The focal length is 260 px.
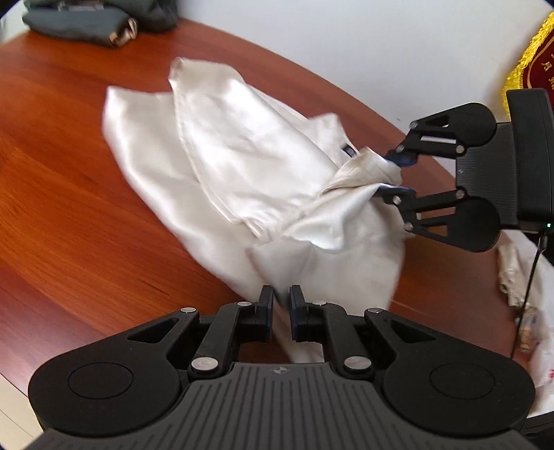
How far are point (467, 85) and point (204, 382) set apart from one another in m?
0.66

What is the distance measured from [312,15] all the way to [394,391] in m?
0.58

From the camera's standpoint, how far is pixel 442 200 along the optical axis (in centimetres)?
22.0

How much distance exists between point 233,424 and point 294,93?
497mm

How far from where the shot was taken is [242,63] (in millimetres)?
431

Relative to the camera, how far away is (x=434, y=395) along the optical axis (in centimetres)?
4.5

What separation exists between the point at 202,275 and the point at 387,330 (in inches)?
6.52

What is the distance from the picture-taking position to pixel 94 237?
184 mm

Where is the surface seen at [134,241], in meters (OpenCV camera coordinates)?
(-0.127, 0.011, 0.199)

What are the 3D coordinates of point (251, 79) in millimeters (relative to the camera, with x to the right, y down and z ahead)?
(-54, -268, 409)

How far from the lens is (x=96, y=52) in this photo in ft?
0.94

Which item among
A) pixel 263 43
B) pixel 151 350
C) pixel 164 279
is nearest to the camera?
pixel 151 350

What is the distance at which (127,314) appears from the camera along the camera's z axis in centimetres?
16.8

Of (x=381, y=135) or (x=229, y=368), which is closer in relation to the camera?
(x=229, y=368)

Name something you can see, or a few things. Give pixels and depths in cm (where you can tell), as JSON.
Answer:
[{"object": "red-brown wooden table", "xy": [62, 193], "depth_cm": 18.4}, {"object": "cream satin shirt", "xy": [242, 166]}]

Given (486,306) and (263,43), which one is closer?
(486,306)

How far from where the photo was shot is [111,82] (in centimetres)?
27.2

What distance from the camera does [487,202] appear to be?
173 millimetres
